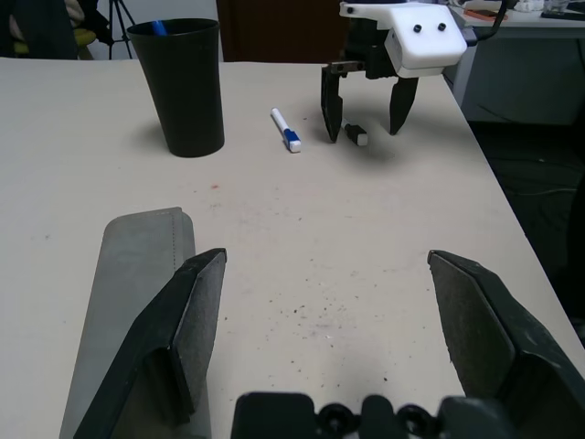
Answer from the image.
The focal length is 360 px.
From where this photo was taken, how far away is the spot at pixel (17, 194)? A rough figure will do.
approx. 32 cm
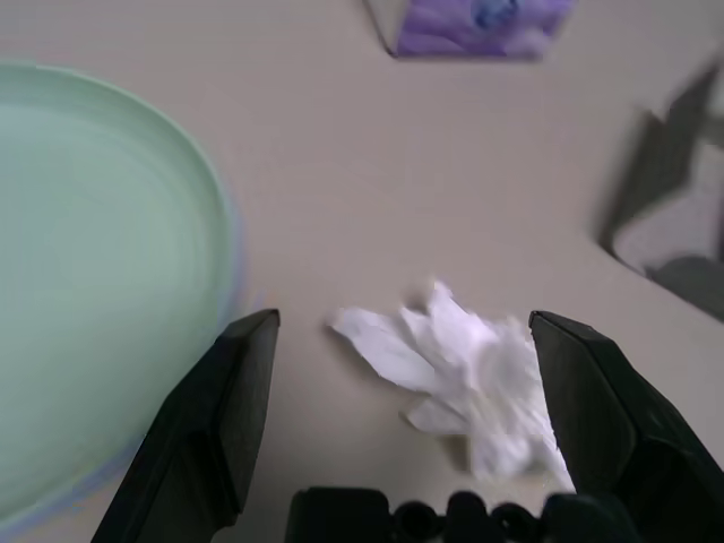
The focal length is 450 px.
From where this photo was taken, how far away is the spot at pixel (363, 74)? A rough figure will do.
approx. 29 cm
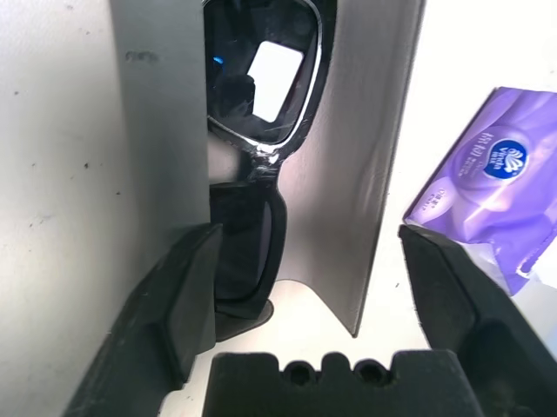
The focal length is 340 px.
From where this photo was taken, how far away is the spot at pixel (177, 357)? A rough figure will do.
approx. 8 cm
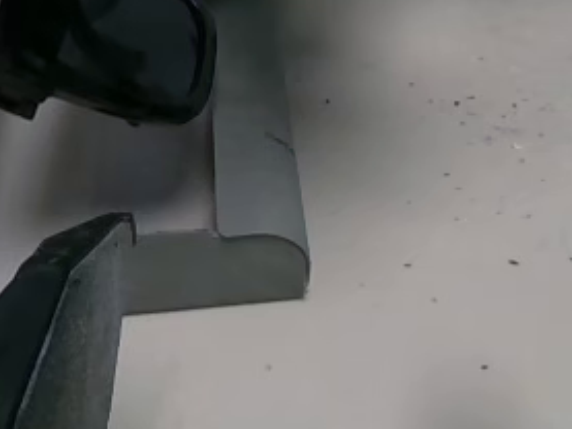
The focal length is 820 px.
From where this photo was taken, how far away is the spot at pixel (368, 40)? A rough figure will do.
approx. 27 cm
